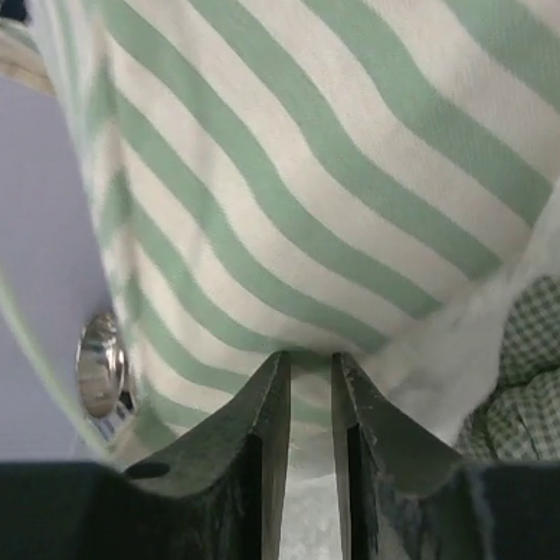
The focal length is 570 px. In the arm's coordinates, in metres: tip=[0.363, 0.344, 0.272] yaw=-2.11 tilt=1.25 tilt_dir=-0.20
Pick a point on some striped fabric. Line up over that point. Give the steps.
Striped fabric: pixel (326, 133)
Going straight down, the gripper lands at: (309, 367)
Error right in the image ≈ 0.038 m
Error up in the image ≈ 0.040 m
Image right, in the arm's axes = (cos(yaw), sin(yaw)) = (cos(-2.11), sin(-2.11)) = (-0.513, -0.858)
Image up, in the arm's axes = (-sin(yaw), cos(yaw)) = (0.858, -0.513)
Move = error right × image right + error up × image up = 0.038 × (-0.513, -0.858) + 0.040 × (0.858, -0.513) = (0.015, -0.053) m
New position = tip + move = (0.363, 0.344) + (0.015, -0.053) = (0.378, 0.291) m
Distance to move = √(0.015² + (-0.053)²) = 0.055 m
Lined up before moving (within 0.02 m)? 0.055 ≥ 0.02, so no
